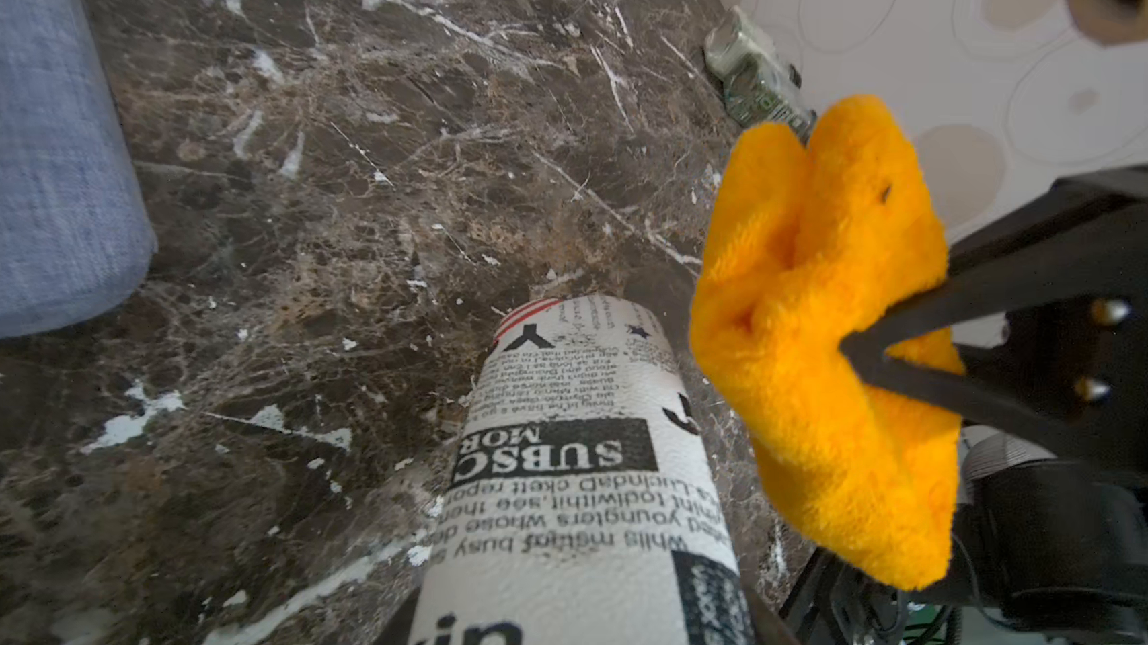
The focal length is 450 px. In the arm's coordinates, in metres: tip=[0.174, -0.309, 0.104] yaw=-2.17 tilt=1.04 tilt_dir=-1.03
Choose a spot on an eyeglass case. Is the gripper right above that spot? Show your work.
Eyeglass case: pixel (568, 512)
Where the gripper would land: (428, 599)
Gap right in the image ≈ -0.014 m, ignoring height (the point only appears right of the landing spot because of the viewpoint)
Gap up in the image ≈ 0.016 m
Image right, in the arm's axes = (cos(yaw), sin(yaw)) = (cos(-2.17), sin(-2.17)) = (-0.564, -0.826)
Image up, in the arm's axes = (-sin(yaw), cos(yaw)) = (0.826, -0.564)
Move = gap right * image right + gap up * image up = -0.014 * (-0.564, -0.826) + 0.016 * (0.826, -0.564) = (0.021, 0.003) m
New position = tip + move = (0.174, -0.309) + (0.021, 0.003) = (0.195, -0.306) m
Distance to move = sqrt(0.021^2 + 0.003^2) = 0.021 m
Lined up (within 0.02 m)? 0.021 >= 0.02, so no
